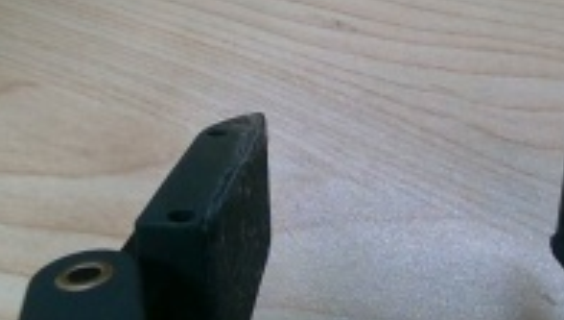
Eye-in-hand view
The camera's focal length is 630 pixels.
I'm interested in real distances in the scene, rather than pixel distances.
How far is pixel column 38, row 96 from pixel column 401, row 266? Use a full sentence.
The distance separating pixel column 38, row 96 and pixel column 401, row 266 is roughly 98 millimetres.
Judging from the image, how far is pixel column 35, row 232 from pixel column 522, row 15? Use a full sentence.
Pixel column 35, row 232 and pixel column 522, row 15 are 124 millimetres apart.
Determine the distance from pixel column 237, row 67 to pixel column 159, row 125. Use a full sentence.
Between pixel column 237, row 67 and pixel column 159, row 125, the distance is 23 millimetres.
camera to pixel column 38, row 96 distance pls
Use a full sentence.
The range from the camera to pixel column 38, row 96 is 162 millimetres.
